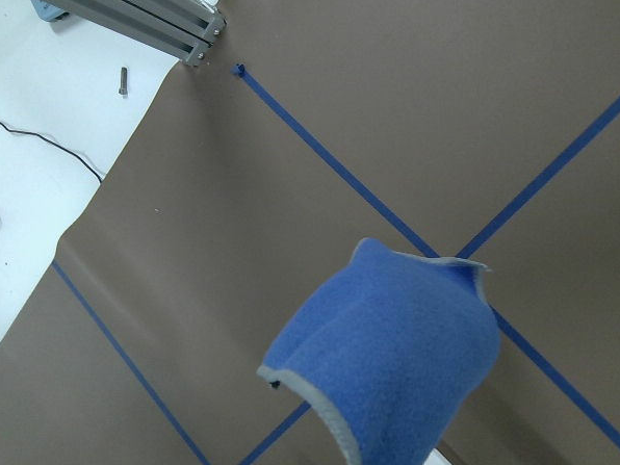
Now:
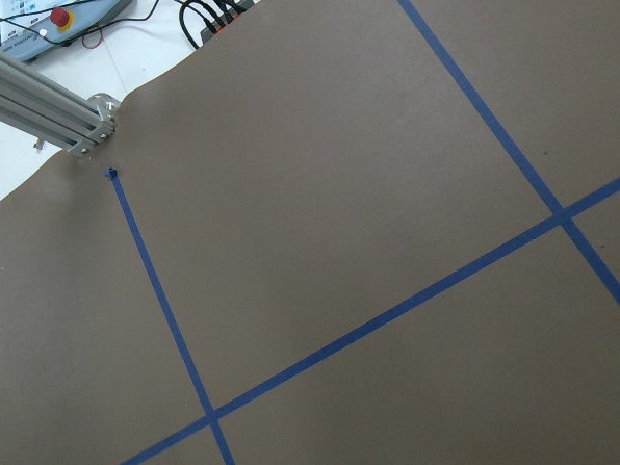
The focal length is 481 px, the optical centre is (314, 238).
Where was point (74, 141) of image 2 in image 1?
[190, 47]
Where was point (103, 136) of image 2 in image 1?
[216, 33]
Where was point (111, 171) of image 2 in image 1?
[239, 66]
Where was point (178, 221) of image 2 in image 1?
[333, 89]
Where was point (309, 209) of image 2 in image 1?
[486, 18]
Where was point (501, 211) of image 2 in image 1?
out of view
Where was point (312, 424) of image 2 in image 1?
[564, 235]
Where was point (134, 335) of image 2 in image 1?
[327, 219]
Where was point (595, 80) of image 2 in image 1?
out of view
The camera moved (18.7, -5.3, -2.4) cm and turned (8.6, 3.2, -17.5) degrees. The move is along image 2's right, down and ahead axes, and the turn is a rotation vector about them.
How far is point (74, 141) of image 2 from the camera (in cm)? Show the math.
Same point in image 1: (190, 47)
Lens distortion: small
With the camera's turn undone = (190, 47) rotated by (-8.6, -3.2, 17.5) degrees = (219, 93)
Disparity in x = 219 - 74 = 145 px
Pixels from centre = 219 - 314 = -95 px
Depth = (focal length · move right - pixels from centre · move ahead) / disparity = (481 · 18.7 - (-95) · (-2.4)) / 145 = (8994.7 - 228) / 145 = 8766.7 / 145 = 60.5 cm
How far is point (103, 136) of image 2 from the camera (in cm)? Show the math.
Same point in image 1: (216, 33)
Lens distortion: small
With the camera's turn undone = (216, 33) rotated by (-8.6, -3.2, 17.5) degrees = (247, 89)
Disparity in x = 247 - 103 = 144 px
Pixels from centre = 247 - 314 = -67 px
Depth = (focal length · move right - pixels from centre · move ahead) / disparity = (481 · 18.7 - (-67) · (-2.4)) / 144 = (8994.7 - 160.8) / 144 = 8833.9 / 144 = 61.3 cm
